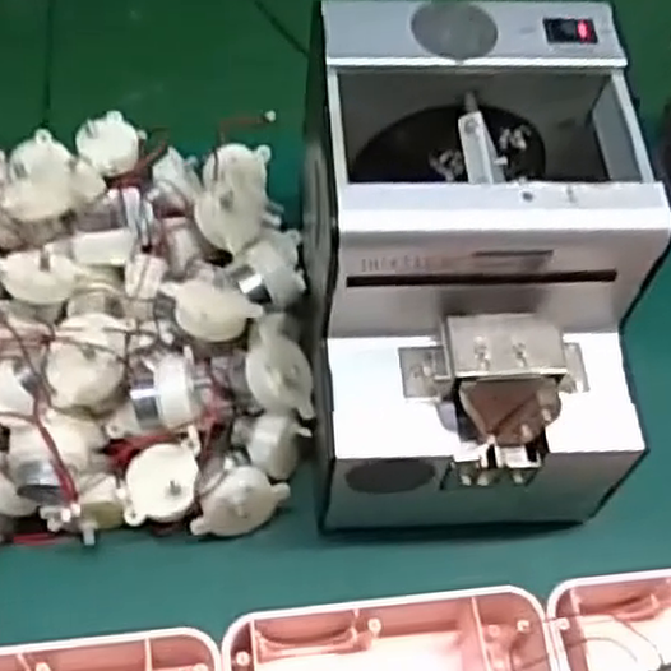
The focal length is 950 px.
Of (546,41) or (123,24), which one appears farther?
(123,24)

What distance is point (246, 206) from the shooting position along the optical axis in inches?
18.66

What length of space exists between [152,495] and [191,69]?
1.019 feet

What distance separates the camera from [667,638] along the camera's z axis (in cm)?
45.0

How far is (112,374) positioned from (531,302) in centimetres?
17.8

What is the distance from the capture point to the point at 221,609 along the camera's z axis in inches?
16.61

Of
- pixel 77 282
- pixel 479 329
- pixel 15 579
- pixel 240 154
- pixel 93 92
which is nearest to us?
pixel 479 329

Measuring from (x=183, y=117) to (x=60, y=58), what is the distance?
0.283 feet

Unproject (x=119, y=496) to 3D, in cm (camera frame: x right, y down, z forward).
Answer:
(-9.2, 6.8, 40.0)

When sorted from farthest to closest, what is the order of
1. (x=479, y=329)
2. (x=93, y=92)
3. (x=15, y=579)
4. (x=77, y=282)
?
(x=93, y=92), (x=77, y=282), (x=15, y=579), (x=479, y=329)

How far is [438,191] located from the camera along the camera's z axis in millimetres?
352

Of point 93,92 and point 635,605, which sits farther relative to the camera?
point 93,92

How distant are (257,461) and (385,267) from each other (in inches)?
4.65

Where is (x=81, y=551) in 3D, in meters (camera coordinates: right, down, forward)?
(-0.113, 0.096, 0.416)

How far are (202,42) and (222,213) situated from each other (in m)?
0.208

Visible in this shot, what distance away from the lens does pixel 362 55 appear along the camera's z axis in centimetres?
38.2

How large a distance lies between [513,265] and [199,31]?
0.349 meters

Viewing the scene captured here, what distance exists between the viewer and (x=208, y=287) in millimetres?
433

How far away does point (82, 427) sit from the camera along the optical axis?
0.421m

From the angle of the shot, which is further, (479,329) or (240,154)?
(240,154)

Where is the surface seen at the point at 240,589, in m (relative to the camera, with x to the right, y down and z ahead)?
(-0.043, 0.114, 0.424)

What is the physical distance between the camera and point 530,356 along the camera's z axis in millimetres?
364

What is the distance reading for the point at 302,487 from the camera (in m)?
0.431
